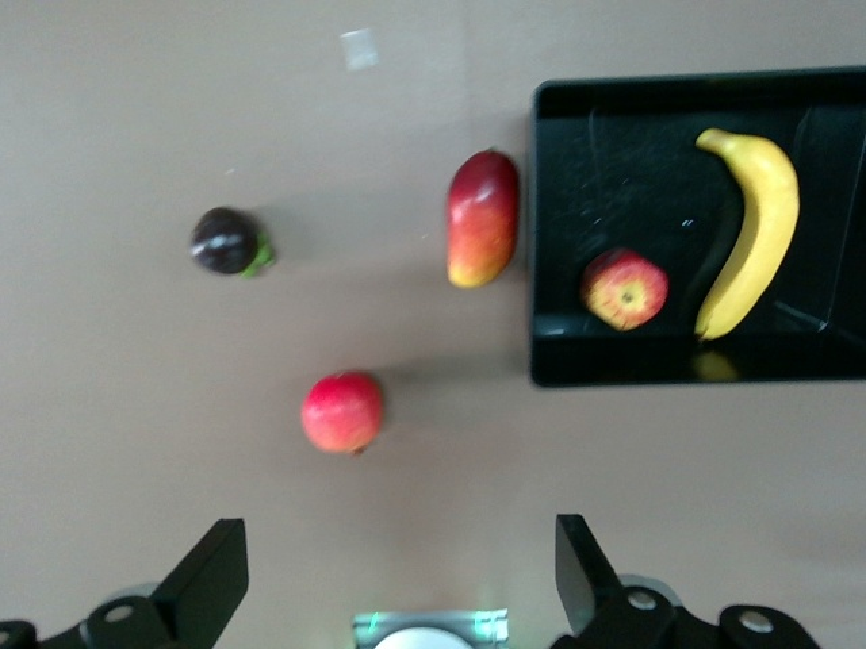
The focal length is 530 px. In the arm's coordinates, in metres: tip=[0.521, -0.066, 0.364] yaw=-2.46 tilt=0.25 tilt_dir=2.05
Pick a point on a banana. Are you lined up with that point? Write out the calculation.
Banana: pixel (759, 165)
Going straight down, the gripper lands at: (445, 268)
Gap right in the image: about 0.271 m
Gap up in the image: about 0.093 m
Image right, in the arm's axes = (cos(yaw), sin(yaw)) = (cos(-2.46), sin(-2.46)) = (-0.777, -0.630)
Image up, in the arm's axes = (-sin(yaw), cos(yaw)) = (0.630, -0.777)
Move = gap right * image right + gap up * image up = 0.271 * (-0.777, -0.630) + 0.093 * (0.630, -0.777) = (-0.152, -0.243) m
Target = tip + move = (0.521, -0.066) + (-0.152, -0.243) = (0.369, -0.309) m
Length of the move = sqrt((-0.152)^2 + (-0.243)^2) = 0.287 m
Lined up (within 0.02 m)? 0.287 >= 0.02, so no
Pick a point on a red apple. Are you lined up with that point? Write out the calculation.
Red apple: pixel (624, 287)
Going straight down, the gripper lands at: (445, 268)
Gap right in the image: about 0.156 m
Gap up in the image: about -0.006 m
Image right, in the arm's axes = (cos(yaw), sin(yaw)) = (cos(-2.46), sin(-2.46)) = (-0.777, -0.630)
Image up, in the arm's axes = (-sin(yaw), cos(yaw)) = (0.630, -0.777)
Move = gap right * image right + gap up * image up = 0.156 * (-0.777, -0.630) + (-0.006) * (0.630, -0.777) = (-0.125, -0.094) m
Target = tip + move = (0.521, -0.066) + (-0.125, -0.094) = (0.396, -0.160) m
Length of the move = sqrt((-0.125)^2 + (-0.094)^2) = 0.156 m
Lined up (within 0.02 m)? 0.156 >= 0.02, so no
